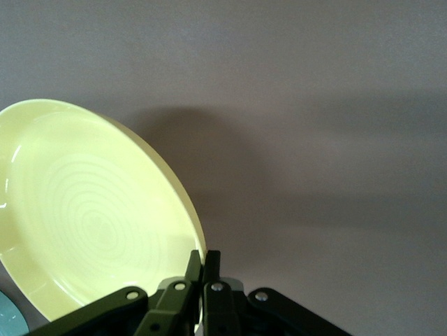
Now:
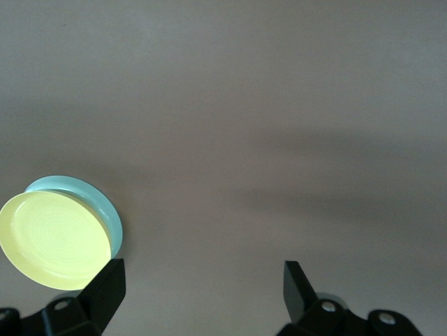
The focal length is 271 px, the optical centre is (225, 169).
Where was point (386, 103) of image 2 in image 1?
[301, 173]
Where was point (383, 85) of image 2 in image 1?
[291, 149]
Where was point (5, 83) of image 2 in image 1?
out of view
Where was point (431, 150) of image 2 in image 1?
[380, 231]
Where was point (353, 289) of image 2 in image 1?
out of view
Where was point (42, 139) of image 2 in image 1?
out of view
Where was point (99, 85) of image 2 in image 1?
out of view
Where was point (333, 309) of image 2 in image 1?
on the gripper
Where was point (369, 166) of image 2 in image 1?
[294, 253]
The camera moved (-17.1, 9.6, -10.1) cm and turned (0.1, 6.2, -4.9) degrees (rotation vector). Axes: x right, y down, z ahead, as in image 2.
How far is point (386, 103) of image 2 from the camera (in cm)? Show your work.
Same point in image 1: (301, 173)
Lens distortion: small
Without the rotation = (301, 173) rotated by (-0.1, -6.2, 4.9) degrees = (270, 178)
Shift in x = 270 - 386 = -116 px
Pixels from centre = 270 - 225 = 45 px
Depth = (focal length * move right - pixels from centre * move ahead) / shift = (271 * (-17.1) - 45 * (-10.1)) / (-116) = (-4634.1 - (-454.5)) / (-116) = -4179.6 / (-116) = 36.0 cm
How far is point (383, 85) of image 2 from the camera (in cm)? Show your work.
Same point in image 1: (291, 149)
Lens distortion: small
Without the rotation = (291, 149) rotated by (-0.1, -6.2, 4.9) degrees = (262, 154)
Shift in x = 262 - 383 = -121 px
Pixels from centre = 262 - 225 = 37 px
Depth = (focal length * move right - pixels from centre * move ahead) / shift = (271 * (-17.1) - 37 * (-10.1)) / (-121) = (-4634.1 - (-373.7)) / (-121) = -4260.4 / (-121) = 35.2 cm
